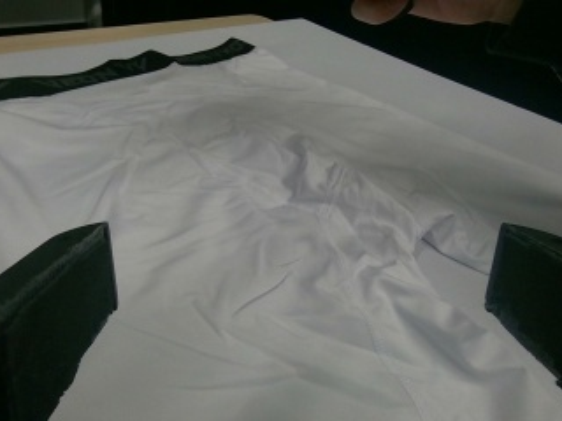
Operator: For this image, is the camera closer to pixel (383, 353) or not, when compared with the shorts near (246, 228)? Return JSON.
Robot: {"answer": true}
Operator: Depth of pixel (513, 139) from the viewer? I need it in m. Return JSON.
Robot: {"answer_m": 0.439}
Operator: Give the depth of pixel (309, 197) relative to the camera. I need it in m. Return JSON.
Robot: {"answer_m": 0.261}
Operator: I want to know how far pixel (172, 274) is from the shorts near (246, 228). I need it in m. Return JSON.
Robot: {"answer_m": 0.054}
